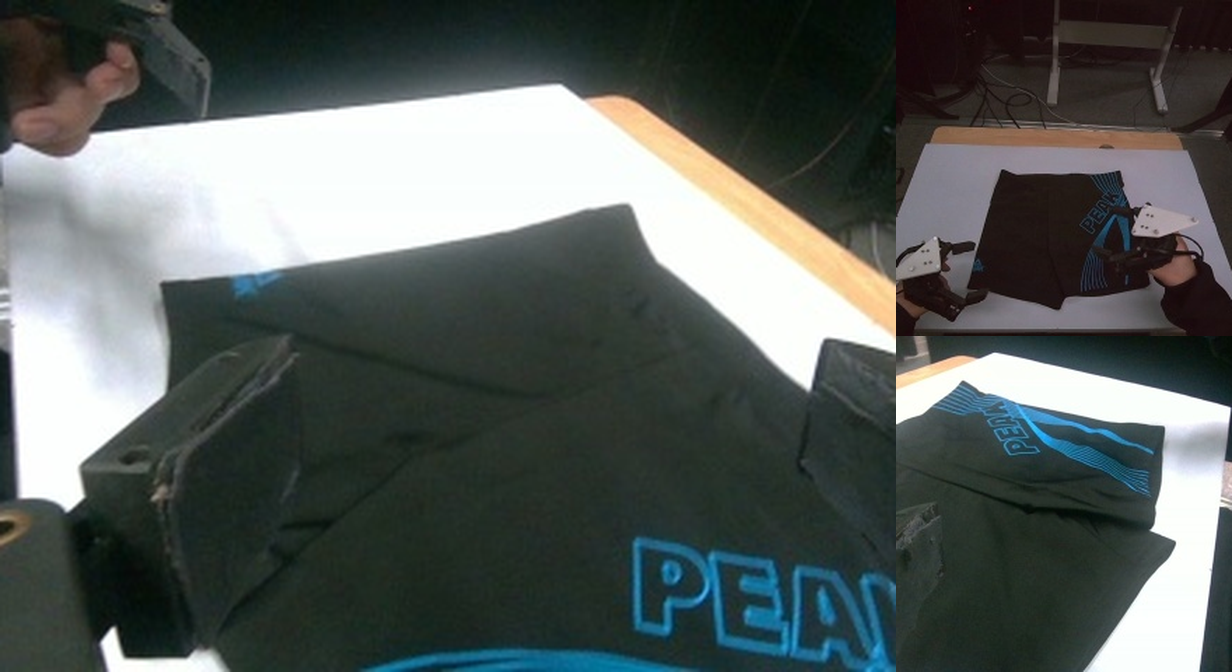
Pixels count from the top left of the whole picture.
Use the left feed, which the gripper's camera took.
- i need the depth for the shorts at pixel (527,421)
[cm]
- about 31.0cm
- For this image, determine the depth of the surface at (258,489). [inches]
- about 3.1in
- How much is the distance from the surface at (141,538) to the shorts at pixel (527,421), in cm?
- about 25.7cm
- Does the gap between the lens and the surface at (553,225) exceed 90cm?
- no
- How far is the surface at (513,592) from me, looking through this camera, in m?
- about 0.244m
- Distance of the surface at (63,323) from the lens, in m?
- about 0.347m
